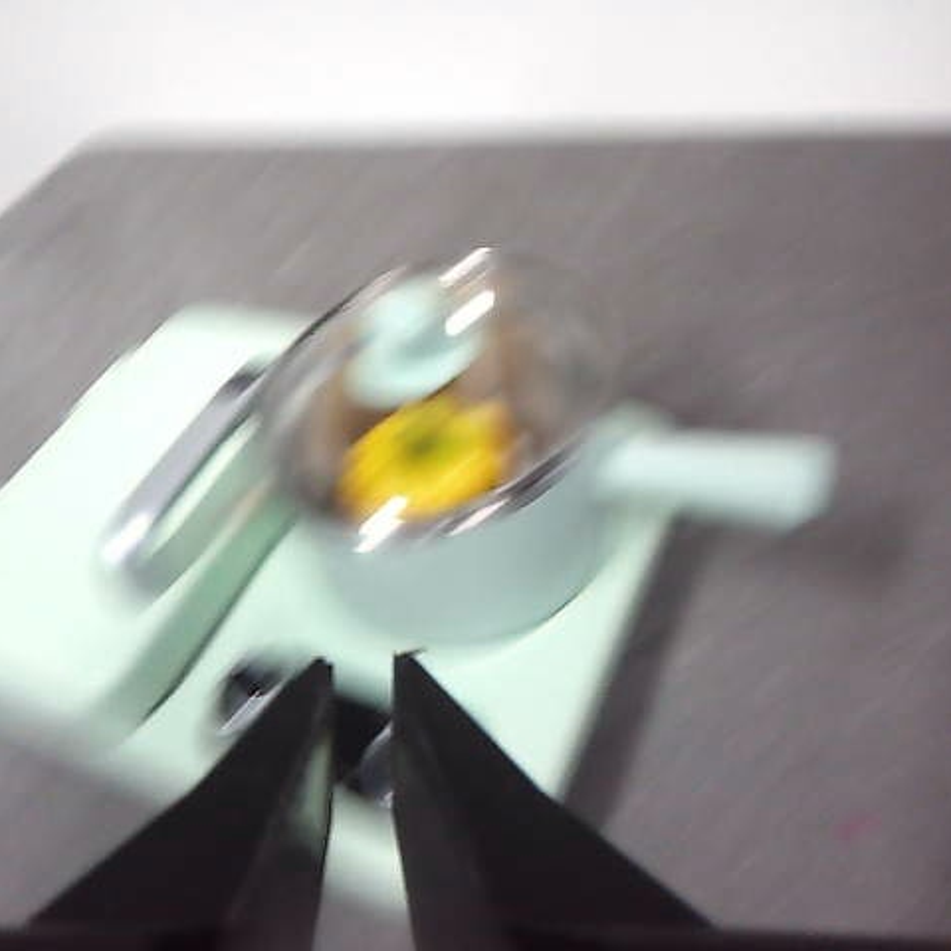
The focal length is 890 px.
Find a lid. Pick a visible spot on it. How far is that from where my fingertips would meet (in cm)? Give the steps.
Where the fingertips would meet: at (365, 687), depth ≈ 12.3 cm
Lid: at (446, 387), depth ≈ 37.6 cm
Ahead = object depth - fingertip depth = 37.6 - 12.3 = 25.3 cm
Right of the fingertips ≈ 3.6 cm
Down from the fingertips ≈ -6.6 cm
Total distance = √(ahead² + right² + down²) = √(25.3² + 3.6² + (-6.6)²) = 26.4 cm
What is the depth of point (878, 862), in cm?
34.9
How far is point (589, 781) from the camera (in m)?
0.401
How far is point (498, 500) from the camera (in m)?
0.346
